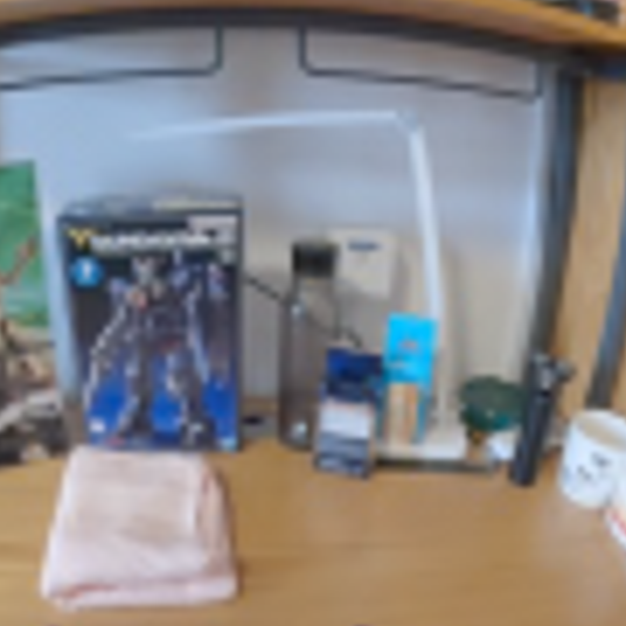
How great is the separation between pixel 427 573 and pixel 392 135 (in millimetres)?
554

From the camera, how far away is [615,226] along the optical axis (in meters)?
0.72

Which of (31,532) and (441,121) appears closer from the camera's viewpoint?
(31,532)

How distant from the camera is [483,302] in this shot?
0.91 m

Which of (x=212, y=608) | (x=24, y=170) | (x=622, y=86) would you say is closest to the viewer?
(x=212, y=608)

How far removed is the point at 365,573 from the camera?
1.840 feet

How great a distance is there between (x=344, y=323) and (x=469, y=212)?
247 millimetres

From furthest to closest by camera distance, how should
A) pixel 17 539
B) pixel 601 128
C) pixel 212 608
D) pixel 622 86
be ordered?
1. pixel 601 128
2. pixel 622 86
3. pixel 17 539
4. pixel 212 608

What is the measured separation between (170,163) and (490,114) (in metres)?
0.45

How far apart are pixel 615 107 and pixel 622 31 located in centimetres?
19.5

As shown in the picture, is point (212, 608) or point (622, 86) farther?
point (622, 86)

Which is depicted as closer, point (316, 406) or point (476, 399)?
point (316, 406)

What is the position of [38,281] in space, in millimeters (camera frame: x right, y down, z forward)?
(-309, -43, 645)

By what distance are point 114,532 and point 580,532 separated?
0.52 metres

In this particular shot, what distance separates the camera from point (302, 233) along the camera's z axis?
0.84m

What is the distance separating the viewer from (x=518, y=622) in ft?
1.65

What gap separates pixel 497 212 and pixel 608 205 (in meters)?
0.18

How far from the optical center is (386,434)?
75.5 cm

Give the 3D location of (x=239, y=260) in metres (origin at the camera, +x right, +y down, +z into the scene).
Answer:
(-0.076, -0.057, 0.647)

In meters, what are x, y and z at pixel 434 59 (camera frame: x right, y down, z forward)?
(0.177, -0.347, 0.769)

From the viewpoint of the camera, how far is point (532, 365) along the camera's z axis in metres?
0.67

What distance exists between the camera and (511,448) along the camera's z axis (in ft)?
2.48

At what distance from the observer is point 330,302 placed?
71.3 centimetres
